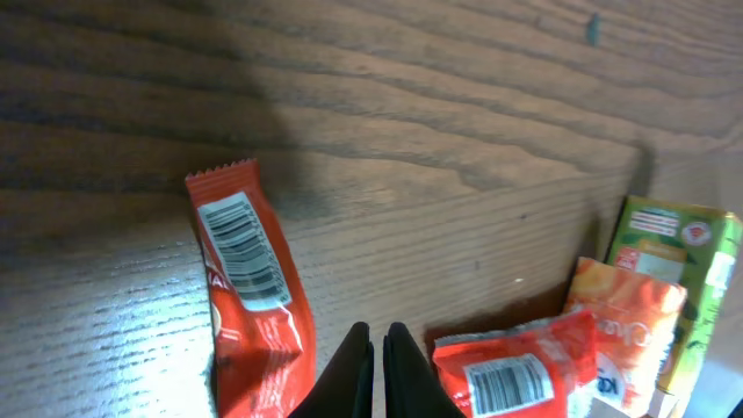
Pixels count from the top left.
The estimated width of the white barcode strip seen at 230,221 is 1.4 cm.
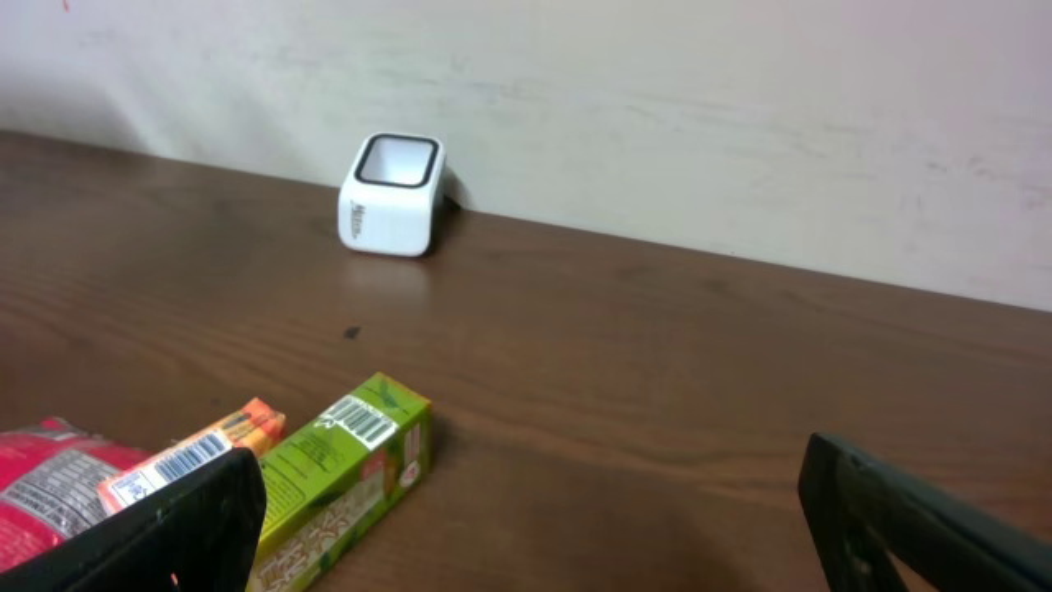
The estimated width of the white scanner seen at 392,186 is 9.0 cm.
